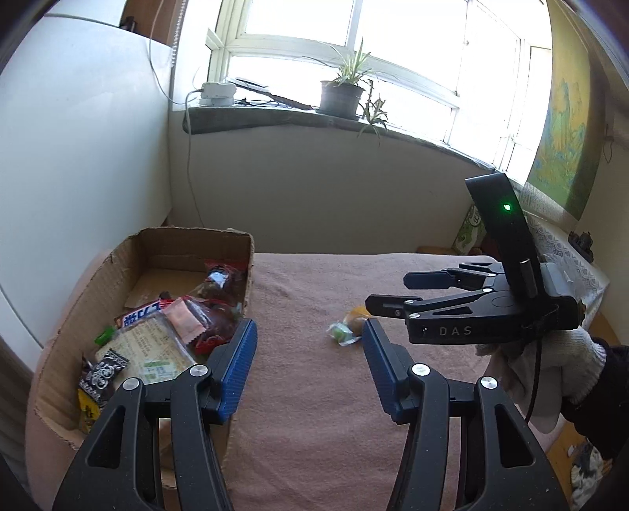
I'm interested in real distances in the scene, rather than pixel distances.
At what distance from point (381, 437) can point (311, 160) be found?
685mm

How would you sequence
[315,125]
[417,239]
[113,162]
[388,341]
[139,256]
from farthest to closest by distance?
[417,239] → [315,125] → [113,162] → [139,256] → [388,341]

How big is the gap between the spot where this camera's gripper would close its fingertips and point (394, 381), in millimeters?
66

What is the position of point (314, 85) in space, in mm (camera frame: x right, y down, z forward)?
(28, -1016, 1130)

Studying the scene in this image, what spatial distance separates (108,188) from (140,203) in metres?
0.152

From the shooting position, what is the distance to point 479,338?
0.359ft

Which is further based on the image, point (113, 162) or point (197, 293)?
point (113, 162)

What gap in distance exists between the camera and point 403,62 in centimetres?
109.5

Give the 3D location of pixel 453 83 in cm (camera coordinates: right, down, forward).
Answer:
(105.9, -130.6, 118.4)

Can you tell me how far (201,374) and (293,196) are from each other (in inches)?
27.64

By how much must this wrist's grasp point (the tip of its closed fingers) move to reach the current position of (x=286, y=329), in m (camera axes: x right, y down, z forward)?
(-0.025, 0.039, 0.122)

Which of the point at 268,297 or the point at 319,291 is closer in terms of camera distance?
the point at 268,297

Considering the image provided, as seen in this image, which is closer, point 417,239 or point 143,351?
point 143,351

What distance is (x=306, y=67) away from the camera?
3.477 ft

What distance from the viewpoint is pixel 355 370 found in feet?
0.734

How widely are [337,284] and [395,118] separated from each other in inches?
58.89

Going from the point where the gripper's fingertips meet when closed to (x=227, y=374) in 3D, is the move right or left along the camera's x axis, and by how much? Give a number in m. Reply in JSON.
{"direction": "left", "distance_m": 0.029}

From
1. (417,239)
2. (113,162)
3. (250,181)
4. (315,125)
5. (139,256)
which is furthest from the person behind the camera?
(417,239)

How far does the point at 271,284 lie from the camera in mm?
304

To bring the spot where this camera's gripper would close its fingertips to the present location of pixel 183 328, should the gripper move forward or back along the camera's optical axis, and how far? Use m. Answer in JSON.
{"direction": "forward", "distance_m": 0.046}

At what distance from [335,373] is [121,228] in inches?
18.55

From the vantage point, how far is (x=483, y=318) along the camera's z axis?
0.107 m

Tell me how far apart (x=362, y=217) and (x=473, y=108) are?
5.134 ft

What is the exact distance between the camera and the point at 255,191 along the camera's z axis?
0.698m

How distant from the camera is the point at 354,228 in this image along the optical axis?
2.773 ft

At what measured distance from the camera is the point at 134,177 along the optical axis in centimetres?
40.5

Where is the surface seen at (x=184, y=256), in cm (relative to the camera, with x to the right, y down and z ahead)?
(-16.3, -0.6, 28.5)
